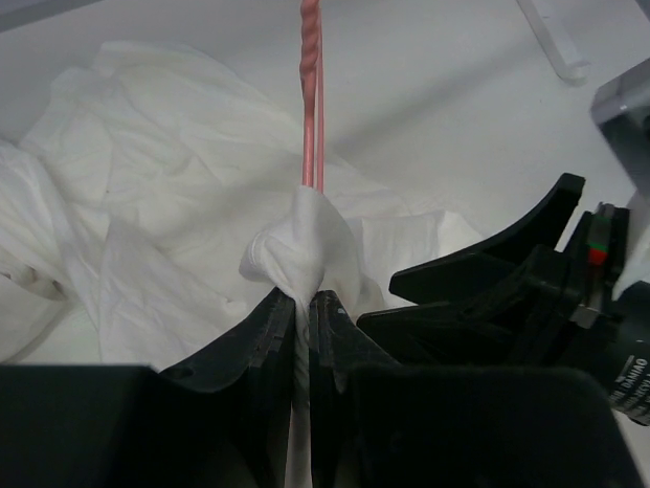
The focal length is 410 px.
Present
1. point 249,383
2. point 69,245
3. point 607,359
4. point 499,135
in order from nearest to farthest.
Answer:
point 249,383 → point 607,359 → point 69,245 → point 499,135

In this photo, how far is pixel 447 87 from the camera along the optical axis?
0.54 m

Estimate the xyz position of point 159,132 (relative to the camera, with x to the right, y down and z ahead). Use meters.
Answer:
(-0.189, -0.127, 0.464)

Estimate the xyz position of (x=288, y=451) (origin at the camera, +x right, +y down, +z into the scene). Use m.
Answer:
(-0.010, 0.059, 0.114)

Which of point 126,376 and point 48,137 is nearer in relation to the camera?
point 126,376

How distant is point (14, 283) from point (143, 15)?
34.4 cm

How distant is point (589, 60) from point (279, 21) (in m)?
0.44

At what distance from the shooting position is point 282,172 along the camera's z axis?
0.48 meters

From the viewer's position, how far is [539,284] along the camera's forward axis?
0.471 feet

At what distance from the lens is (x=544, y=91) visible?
1.849ft

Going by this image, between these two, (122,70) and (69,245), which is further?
(122,70)

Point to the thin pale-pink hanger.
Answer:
[312,98]

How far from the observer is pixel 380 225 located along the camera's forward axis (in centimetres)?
47.8

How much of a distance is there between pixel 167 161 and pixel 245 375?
17.40 inches

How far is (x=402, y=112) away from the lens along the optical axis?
20.55 inches

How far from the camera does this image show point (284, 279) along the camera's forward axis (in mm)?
131

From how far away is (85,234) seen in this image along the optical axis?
1.413 ft

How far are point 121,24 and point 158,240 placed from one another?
10.62 inches
